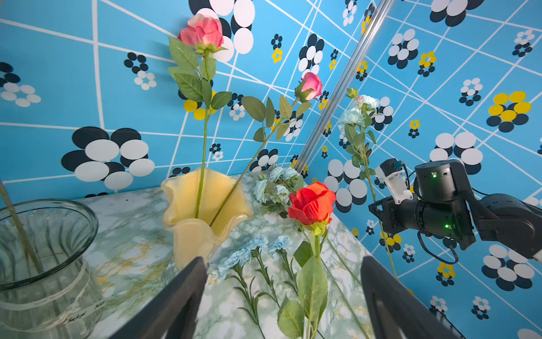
Q: If you removed whichever of the yellow vase or the red rose at (313, 200) is further left in the image, which would remain?
A: the red rose
Q: If the photo is flipped horizontally, on which side of the yellow vase would the red rose at (313, 200) appear: left or right?
A: left
